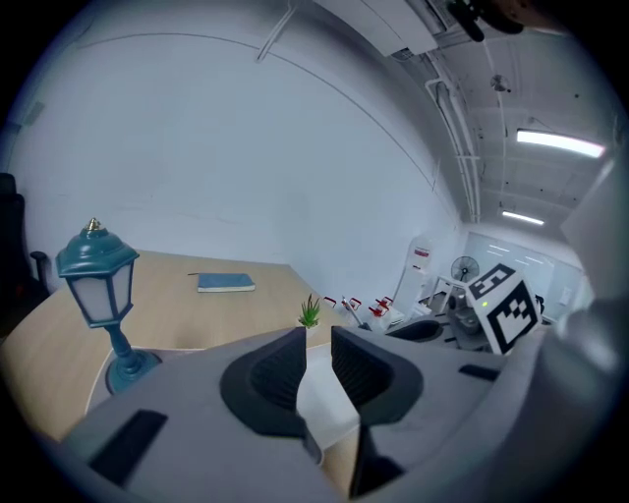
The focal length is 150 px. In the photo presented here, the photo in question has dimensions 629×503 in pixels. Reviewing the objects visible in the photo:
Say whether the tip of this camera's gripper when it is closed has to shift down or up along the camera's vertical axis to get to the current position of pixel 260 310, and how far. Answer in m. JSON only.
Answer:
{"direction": "down", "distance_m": 0.135}

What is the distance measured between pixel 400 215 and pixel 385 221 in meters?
0.311

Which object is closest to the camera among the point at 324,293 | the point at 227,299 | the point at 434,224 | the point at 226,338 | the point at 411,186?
the point at 226,338

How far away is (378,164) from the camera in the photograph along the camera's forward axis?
46.61 inches

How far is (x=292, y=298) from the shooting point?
58.0cm

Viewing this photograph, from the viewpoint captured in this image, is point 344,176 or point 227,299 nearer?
point 227,299

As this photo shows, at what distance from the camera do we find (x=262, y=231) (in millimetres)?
846

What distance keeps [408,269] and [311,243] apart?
5.405 ft

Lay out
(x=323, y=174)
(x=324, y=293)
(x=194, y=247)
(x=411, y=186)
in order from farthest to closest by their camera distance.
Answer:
1. (x=411, y=186)
2. (x=324, y=293)
3. (x=323, y=174)
4. (x=194, y=247)

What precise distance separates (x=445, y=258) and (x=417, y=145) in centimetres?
322.0

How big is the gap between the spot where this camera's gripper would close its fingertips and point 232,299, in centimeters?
46.1

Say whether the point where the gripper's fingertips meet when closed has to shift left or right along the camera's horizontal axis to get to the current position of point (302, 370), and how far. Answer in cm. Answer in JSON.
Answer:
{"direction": "left", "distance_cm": 1.8}

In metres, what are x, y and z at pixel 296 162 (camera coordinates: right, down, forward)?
(-0.122, -0.557, 0.829)

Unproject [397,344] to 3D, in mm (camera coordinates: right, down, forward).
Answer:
(44, 49, 66)

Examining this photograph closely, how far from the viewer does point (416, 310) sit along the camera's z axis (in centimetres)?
199.4

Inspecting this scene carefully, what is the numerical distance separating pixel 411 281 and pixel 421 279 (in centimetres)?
14.0

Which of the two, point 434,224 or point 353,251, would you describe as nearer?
point 353,251

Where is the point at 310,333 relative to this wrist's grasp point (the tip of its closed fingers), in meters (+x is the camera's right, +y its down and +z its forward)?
(-0.024, 0.165, 0.260)

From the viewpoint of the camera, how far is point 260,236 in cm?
84.8

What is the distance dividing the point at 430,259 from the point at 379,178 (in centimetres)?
135.7

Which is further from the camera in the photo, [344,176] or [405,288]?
[405,288]

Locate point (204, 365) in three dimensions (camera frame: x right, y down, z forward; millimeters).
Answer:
(-53, 54, 50)

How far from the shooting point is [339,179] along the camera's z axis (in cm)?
101.7

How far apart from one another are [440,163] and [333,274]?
283.4 cm

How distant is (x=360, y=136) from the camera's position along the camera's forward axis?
3.290ft

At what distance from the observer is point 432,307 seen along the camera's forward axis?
2.842 metres

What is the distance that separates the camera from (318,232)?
3.440 ft
